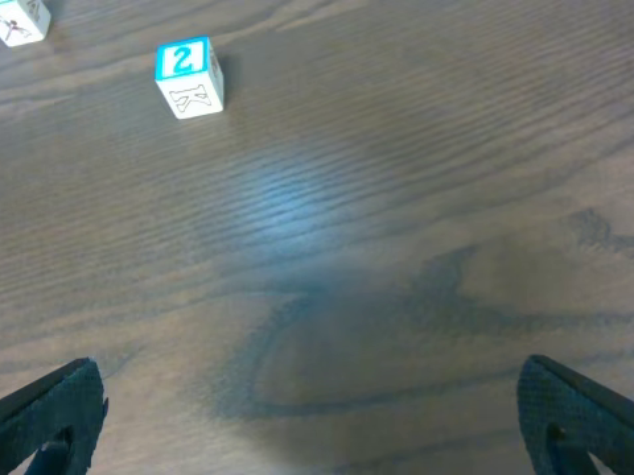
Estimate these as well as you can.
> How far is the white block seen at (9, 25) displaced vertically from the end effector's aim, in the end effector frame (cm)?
Moving 8.2 centimetres up aligns it.
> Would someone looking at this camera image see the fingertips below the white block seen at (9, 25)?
Yes.
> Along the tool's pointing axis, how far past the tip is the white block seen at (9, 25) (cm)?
The white block seen at (9, 25): 25.8 centimetres.
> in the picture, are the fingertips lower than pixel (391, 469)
No.
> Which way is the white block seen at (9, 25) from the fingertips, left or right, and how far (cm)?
About 20.8 centimetres to the left.
